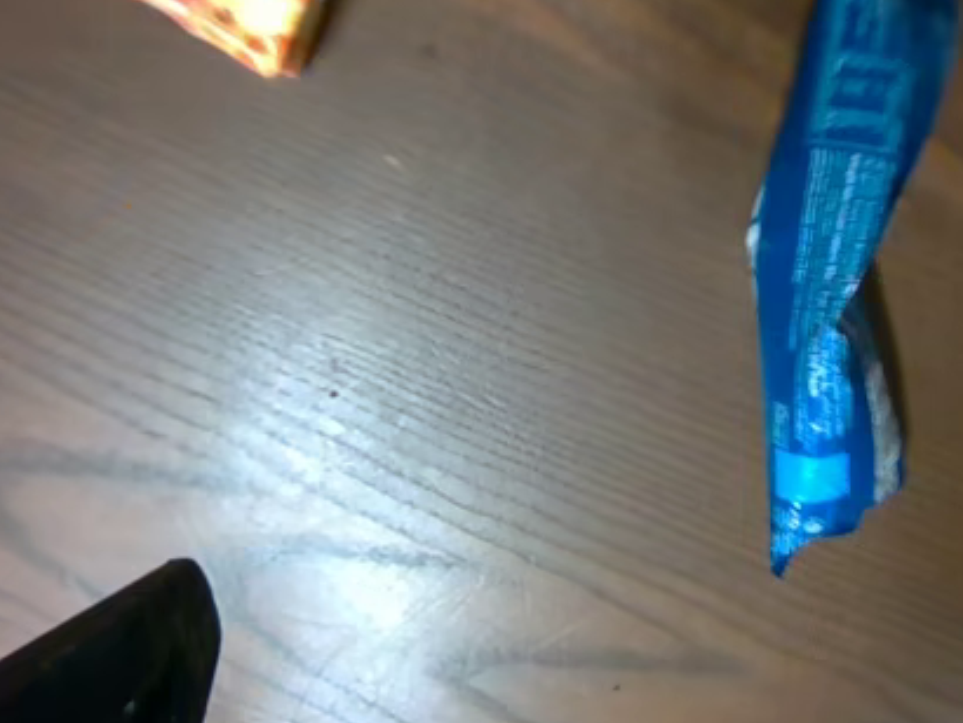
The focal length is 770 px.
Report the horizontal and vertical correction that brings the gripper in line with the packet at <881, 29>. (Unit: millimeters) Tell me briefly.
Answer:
You'd go 79mm right and 60mm up.
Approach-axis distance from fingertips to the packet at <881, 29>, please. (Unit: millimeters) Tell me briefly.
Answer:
140mm or so.
